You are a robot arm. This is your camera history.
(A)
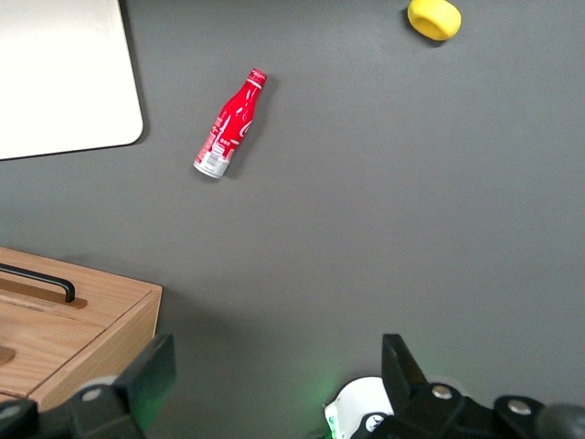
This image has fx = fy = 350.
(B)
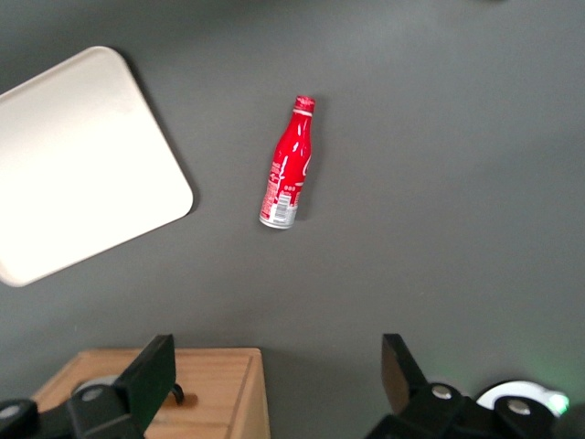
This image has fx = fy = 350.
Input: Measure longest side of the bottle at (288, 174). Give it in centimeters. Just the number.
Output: 18.7
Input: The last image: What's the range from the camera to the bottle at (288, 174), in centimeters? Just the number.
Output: 48.8
